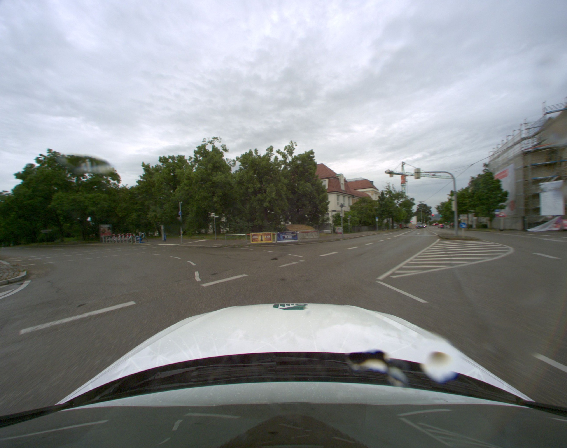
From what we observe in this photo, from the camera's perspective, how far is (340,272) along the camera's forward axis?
21.6 ft

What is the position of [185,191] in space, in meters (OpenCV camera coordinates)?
(-12.82, -3.85, 26.58)

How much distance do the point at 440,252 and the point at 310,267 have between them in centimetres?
659

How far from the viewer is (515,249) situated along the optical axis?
34.0 feet

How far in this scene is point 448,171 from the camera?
59.8 ft

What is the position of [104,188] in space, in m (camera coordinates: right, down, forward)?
(-29.46, -5.50, 34.22)

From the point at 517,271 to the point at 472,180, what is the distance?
5781cm

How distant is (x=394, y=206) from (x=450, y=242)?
3757 centimetres

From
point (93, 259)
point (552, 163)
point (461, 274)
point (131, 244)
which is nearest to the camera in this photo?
point (461, 274)

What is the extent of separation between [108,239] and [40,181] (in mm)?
12919

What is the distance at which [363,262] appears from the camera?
803cm

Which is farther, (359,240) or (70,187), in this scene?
(70,187)

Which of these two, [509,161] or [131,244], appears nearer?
[131,244]

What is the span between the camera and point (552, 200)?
27.2 metres

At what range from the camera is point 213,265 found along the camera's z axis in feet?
27.9

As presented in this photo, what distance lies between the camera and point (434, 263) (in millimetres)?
7392

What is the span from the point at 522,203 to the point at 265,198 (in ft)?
124

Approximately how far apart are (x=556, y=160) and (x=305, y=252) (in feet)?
136

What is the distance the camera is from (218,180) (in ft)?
83.9

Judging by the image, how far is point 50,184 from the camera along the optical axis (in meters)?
29.4

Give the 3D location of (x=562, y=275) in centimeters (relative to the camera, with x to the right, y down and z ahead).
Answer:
(713, 135, 551)

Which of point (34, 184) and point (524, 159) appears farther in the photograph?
point (524, 159)

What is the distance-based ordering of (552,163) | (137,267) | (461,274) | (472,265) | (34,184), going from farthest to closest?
(552,163) > (34,184) > (137,267) > (472,265) > (461,274)
